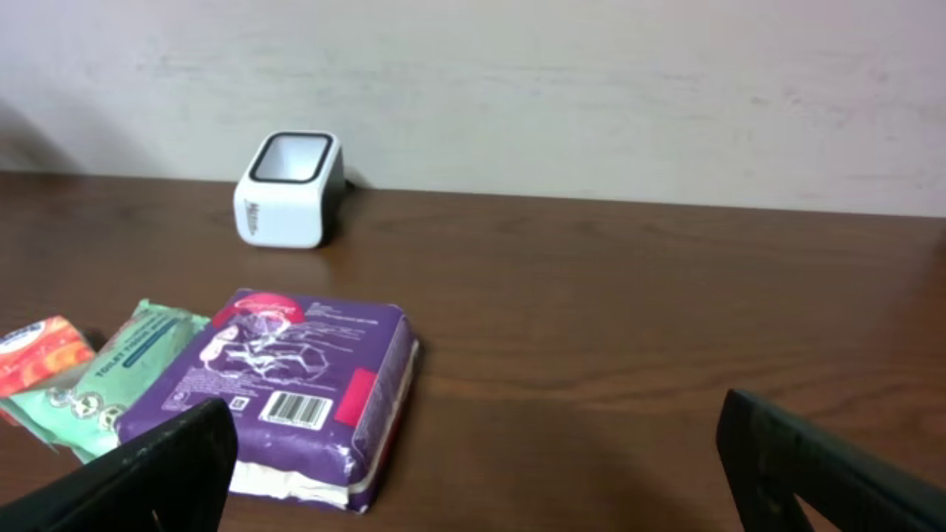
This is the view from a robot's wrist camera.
closer to gripper tips (the purple pack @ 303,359, the packet @ 67,414): the purple pack
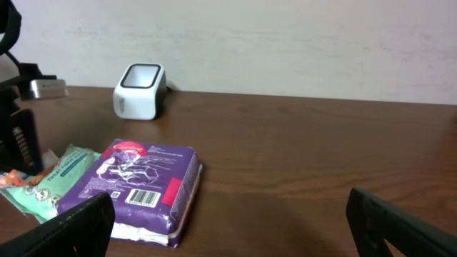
closer to gripper tips (the packet @ 33,199, the barcode @ 141,197): the barcode
